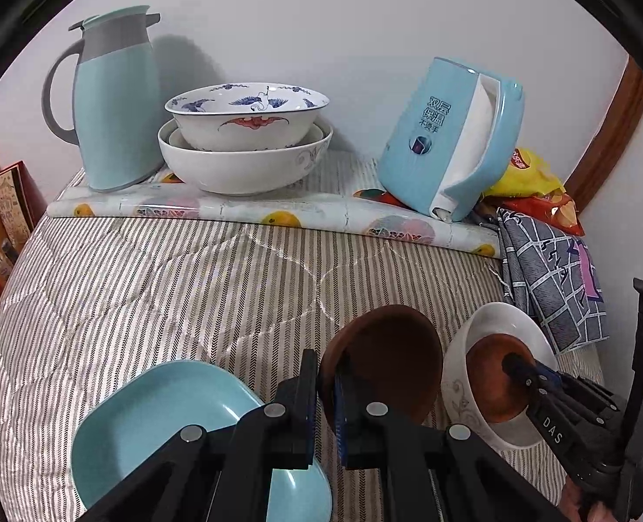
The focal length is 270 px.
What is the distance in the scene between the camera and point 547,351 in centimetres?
16.6

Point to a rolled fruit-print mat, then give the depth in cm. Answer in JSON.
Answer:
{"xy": [283, 213], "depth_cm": 25.4}

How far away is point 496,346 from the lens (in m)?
0.177

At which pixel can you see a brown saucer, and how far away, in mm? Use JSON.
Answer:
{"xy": [388, 361], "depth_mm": 124}

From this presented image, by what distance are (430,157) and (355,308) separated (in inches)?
7.44

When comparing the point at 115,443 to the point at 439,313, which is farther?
the point at 439,313

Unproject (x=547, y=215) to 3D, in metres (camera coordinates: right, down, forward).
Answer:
(0.354, -0.084, 0.309)

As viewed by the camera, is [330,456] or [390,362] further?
[330,456]

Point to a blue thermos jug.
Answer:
(113,104)

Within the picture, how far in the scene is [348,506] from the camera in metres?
0.124

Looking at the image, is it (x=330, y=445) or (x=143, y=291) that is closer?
(x=330, y=445)

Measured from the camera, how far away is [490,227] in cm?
30.8

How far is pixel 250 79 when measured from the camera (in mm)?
309

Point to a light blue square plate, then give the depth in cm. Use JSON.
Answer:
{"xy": [170, 418], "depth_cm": 13.0}

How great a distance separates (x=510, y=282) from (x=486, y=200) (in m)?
0.148

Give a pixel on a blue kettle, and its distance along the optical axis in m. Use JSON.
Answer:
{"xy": [454, 139], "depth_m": 0.244}

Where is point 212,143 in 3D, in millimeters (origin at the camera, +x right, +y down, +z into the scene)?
(-99, -110, 215)

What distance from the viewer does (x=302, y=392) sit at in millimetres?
81

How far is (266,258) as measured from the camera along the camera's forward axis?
24.2cm

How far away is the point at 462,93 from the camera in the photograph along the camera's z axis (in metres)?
0.215

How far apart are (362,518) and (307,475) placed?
6.6 cm

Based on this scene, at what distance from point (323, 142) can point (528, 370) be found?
0.268 m
